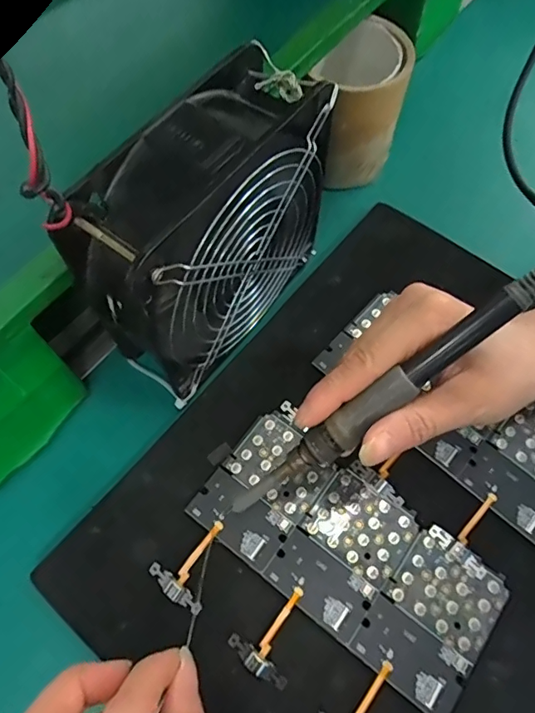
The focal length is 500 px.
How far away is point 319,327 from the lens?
1.131 feet

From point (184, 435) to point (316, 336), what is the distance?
0.110 metres

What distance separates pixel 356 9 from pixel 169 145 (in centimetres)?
20.1

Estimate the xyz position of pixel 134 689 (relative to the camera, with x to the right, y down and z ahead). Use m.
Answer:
(-0.048, 0.120, 0.179)

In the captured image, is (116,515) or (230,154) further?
(116,515)

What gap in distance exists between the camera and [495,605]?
264 millimetres

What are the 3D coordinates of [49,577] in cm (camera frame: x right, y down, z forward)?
(-12.0, 12.2, 27.5)

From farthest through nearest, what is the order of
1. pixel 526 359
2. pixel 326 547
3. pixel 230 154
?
pixel 326 547 → pixel 526 359 → pixel 230 154

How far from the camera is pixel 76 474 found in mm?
324

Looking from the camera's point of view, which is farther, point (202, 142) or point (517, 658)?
point (517, 658)

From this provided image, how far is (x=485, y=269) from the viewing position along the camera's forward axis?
0.365 metres

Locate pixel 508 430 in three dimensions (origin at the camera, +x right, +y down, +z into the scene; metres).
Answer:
(0.147, 0.045, 0.304)

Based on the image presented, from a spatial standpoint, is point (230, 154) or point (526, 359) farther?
point (526, 359)

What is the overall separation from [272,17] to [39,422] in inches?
13.03

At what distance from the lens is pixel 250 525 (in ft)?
0.929

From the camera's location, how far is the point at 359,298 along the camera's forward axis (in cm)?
34.6

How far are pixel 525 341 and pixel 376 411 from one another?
0.298ft

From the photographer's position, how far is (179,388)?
1.018ft

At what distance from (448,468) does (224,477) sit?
133 mm

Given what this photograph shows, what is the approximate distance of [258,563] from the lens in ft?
0.900

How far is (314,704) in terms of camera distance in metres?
0.250

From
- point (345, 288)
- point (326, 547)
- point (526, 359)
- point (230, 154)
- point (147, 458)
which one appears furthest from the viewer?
point (345, 288)

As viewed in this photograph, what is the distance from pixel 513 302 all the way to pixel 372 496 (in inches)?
5.47
